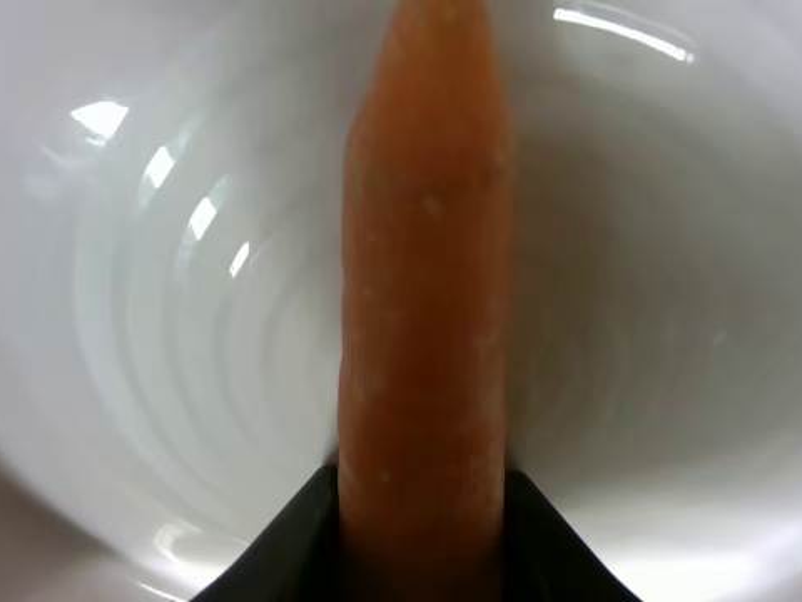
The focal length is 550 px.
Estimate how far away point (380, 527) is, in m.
0.074
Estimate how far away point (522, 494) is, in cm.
8.2
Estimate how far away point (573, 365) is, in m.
0.081
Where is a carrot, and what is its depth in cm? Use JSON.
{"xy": [431, 149], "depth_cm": 6.0}
